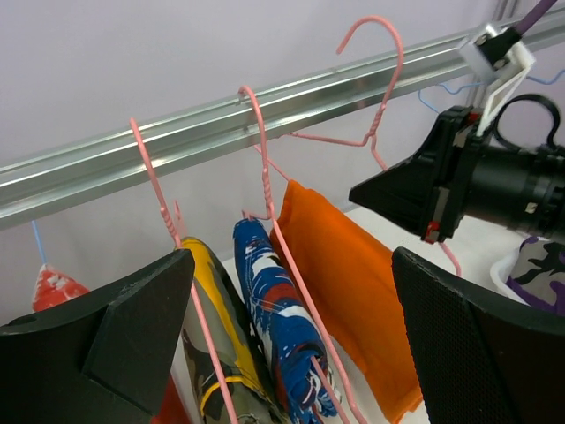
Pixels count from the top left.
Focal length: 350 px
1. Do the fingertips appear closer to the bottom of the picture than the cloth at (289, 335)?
No.
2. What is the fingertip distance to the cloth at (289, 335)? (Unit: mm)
I estimate 202 millimetres.
